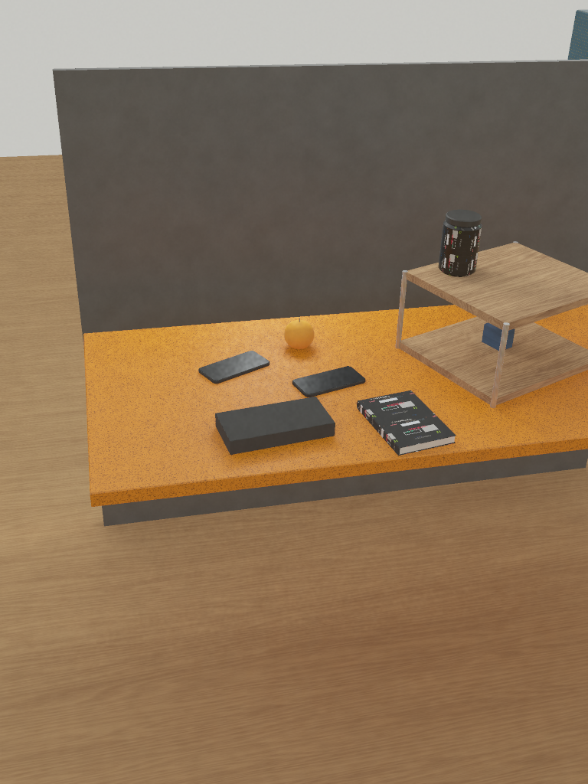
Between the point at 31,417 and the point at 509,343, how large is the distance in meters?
1.81

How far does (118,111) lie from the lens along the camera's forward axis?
1.97 m

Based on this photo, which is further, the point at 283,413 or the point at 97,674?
the point at 97,674

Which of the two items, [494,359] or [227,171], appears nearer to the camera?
[494,359]

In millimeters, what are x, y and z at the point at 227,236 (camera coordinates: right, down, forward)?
(-167, -392, 2183)

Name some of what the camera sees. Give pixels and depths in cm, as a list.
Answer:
- box (274, 425): 161.1 cm

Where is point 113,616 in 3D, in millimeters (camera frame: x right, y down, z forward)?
(-466, 581, 2246)

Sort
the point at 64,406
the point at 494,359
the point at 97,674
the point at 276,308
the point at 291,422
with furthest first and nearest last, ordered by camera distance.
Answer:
1. the point at 64,406
2. the point at 276,308
3. the point at 97,674
4. the point at 494,359
5. the point at 291,422

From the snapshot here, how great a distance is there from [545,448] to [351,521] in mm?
1038

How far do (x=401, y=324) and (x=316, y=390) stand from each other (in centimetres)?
28.6

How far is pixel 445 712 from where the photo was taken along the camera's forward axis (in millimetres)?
2013

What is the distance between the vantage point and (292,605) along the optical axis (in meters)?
2.30

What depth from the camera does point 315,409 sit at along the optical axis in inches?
65.47

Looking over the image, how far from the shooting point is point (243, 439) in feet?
5.15

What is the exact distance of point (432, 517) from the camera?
8.610 feet

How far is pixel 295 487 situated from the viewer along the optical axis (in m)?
2.64

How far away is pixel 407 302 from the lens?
239.7 cm

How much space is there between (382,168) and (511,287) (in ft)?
1.85
